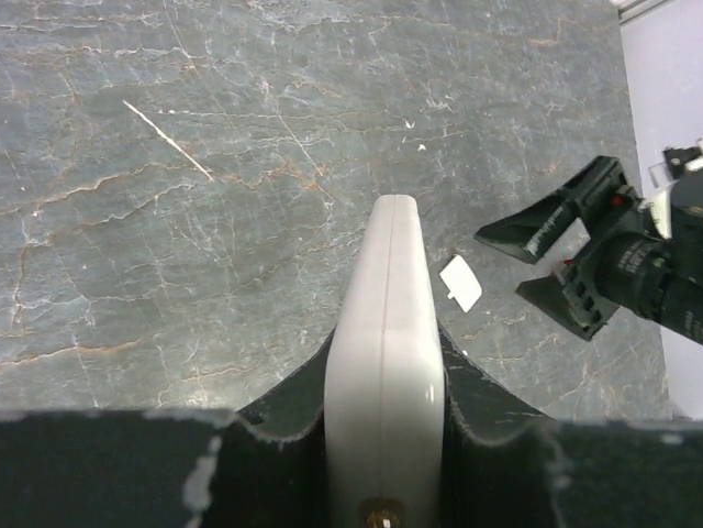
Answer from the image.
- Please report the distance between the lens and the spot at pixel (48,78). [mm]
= 289
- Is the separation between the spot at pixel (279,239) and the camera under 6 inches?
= no
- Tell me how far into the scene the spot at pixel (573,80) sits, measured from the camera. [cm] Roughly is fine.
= 65
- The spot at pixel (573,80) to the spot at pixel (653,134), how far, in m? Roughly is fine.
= 0.24
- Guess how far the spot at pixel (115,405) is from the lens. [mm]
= 285
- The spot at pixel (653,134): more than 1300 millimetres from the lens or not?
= no
